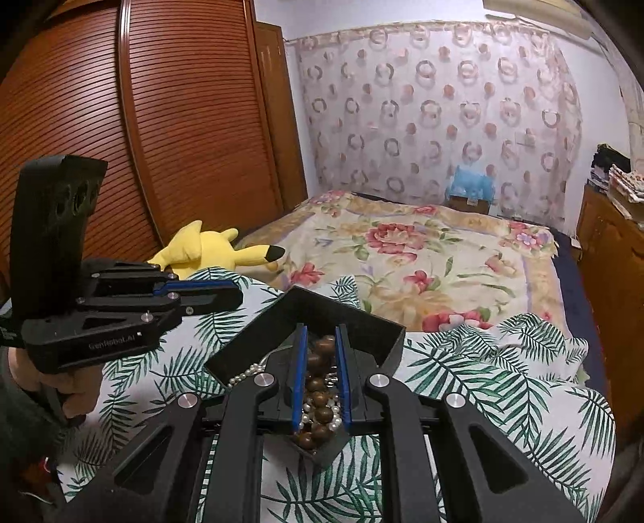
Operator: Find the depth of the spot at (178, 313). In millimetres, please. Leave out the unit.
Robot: 127
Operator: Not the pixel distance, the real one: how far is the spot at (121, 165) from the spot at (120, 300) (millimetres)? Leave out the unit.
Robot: 919
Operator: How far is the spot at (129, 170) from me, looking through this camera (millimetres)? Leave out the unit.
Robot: 670
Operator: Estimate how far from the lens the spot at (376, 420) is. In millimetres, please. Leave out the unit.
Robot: 65
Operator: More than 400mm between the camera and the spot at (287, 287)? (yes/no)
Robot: Yes.
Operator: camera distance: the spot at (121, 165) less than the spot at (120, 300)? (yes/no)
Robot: No.
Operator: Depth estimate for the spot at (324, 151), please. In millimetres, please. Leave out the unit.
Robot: 2075
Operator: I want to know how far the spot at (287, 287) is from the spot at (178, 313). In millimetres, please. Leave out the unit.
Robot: 693
